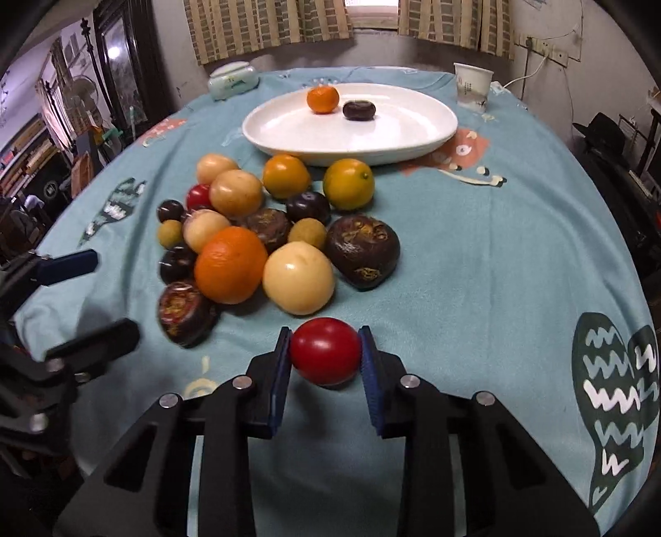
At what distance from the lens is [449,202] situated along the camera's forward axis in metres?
0.180

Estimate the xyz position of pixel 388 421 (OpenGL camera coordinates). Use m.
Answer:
(0.018, -0.044, -0.063)

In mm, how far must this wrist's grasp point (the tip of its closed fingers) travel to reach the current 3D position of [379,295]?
40

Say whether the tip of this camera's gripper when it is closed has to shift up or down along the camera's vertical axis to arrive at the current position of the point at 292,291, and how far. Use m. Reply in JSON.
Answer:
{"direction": "up", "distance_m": 0.026}

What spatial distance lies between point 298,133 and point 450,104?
0.282 meters

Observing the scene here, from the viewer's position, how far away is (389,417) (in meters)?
0.065

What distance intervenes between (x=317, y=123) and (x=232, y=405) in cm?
32.7

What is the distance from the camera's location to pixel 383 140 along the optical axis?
0.249 metres

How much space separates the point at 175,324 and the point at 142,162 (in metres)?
0.388

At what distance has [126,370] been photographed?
4.92 inches

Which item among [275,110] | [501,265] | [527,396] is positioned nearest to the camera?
[527,396]

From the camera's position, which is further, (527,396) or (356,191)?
(356,191)

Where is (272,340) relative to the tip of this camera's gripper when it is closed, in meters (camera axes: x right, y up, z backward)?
(-0.031, -0.003, -0.006)

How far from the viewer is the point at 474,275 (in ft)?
0.470

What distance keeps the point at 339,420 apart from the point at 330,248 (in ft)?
0.303

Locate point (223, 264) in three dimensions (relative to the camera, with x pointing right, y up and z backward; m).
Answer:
(-0.053, 0.003, -0.124)

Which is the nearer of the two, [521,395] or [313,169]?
[521,395]

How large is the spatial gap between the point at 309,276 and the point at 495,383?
114 millimetres

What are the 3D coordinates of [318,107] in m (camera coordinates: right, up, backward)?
(-0.012, 0.226, -0.302)

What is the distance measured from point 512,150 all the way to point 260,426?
0.341 meters

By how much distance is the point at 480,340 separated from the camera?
0.385ft

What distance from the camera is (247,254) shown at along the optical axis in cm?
12.8

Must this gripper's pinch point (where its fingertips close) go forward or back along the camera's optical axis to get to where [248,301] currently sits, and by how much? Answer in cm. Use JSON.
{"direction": "forward", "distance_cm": 2.3}

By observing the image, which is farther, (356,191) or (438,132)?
(438,132)

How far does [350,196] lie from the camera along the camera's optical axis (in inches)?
6.76

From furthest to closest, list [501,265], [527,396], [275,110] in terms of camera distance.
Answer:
1. [275,110]
2. [501,265]
3. [527,396]

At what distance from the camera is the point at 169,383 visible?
121 millimetres
